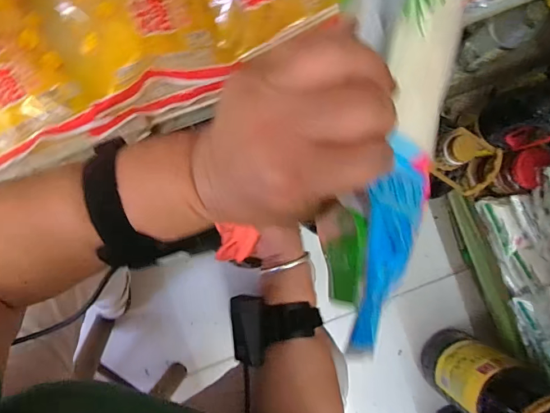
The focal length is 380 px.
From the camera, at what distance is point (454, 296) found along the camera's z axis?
3.255 ft

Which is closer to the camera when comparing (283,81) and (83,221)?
(283,81)

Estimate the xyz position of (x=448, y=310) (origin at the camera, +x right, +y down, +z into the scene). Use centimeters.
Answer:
(43.5, 26.4, 102.2)

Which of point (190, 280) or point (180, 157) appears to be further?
point (190, 280)

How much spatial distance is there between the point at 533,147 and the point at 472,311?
0.423m

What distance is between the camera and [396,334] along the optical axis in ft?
3.142

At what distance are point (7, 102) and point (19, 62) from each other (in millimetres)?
41

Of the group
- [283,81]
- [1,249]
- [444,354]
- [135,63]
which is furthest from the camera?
[444,354]

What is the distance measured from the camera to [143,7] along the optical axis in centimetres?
32.4

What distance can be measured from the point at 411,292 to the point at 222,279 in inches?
21.40

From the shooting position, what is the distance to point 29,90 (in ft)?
1.139

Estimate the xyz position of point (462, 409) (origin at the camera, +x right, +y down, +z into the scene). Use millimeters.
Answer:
(369, 405, 800)

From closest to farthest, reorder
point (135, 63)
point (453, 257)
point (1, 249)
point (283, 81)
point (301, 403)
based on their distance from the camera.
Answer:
1. point (283, 81)
2. point (1, 249)
3. point (135, 63)
4. point (301, 403)
5. point (453, 257)

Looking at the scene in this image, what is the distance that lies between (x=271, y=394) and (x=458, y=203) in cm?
60.9

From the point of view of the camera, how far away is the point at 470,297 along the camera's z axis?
3.108 ft

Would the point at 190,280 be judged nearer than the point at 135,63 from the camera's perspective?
No

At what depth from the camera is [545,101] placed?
641 mm

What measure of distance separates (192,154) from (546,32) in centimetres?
83.6

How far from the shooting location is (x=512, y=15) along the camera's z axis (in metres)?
0.658

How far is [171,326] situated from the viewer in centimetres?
90.0

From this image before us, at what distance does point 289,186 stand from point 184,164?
0.070 metres

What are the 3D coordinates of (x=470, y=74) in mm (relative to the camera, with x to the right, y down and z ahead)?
(377, -259, 797)

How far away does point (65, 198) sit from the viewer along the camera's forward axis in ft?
0.673
